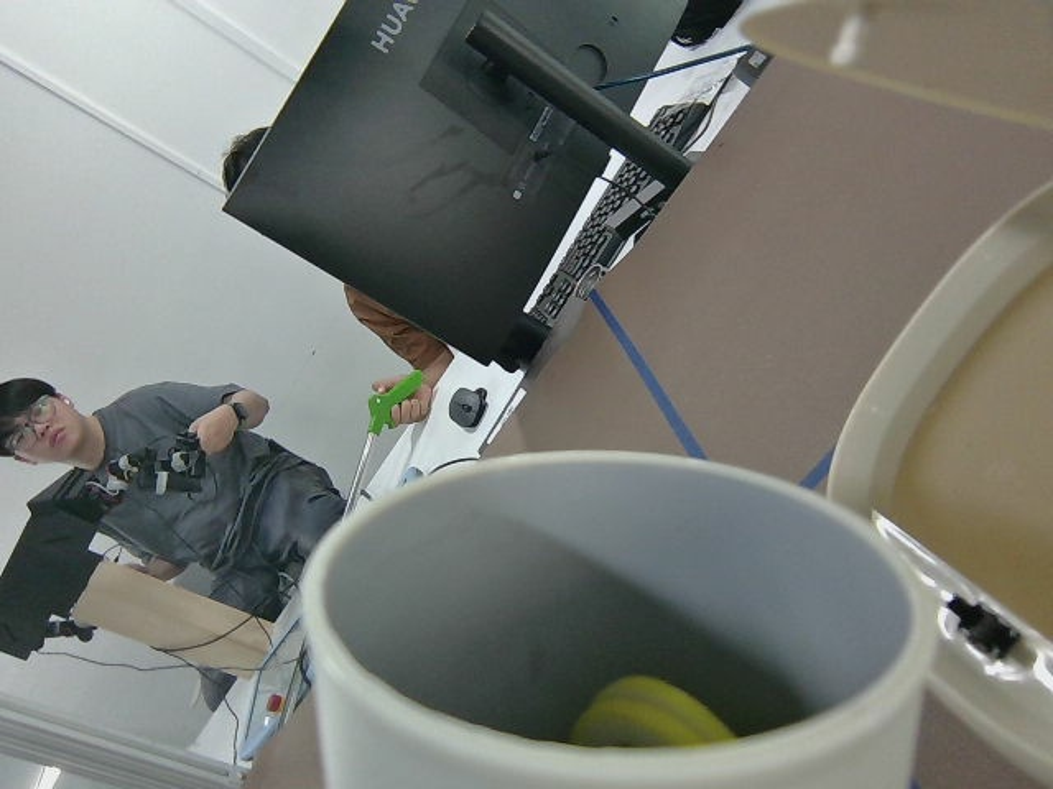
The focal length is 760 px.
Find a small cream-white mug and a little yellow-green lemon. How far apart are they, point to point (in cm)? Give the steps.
Small cream-white mug: at (543, 609), depth ≈ 15.0 cm
Little yellow-green lemon: at (655, 714), depth ≈ 13.0 cm
Offset in the image plane ≈ 2.3 cm
Depth offset = 15.0 − 13.0 = 2.0 cm
Straight-line distance = √(offset in the image plane² + depth offset²) = √(2.3² + 2.0²) = 3.0 cm
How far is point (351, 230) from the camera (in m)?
0.77
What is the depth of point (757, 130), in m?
0.64
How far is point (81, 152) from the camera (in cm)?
235.2
